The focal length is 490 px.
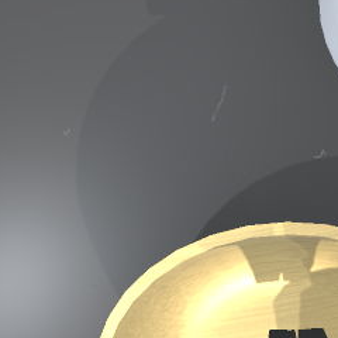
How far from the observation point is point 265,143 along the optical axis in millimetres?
135

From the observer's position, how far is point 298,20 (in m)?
0.128

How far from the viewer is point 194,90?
137mm

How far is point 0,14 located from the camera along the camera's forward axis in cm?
14.6

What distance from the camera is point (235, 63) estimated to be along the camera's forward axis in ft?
0.438

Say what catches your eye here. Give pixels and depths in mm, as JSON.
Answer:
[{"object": "bowl", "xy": [257, 292], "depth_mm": 138}]

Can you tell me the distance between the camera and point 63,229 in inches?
5.94
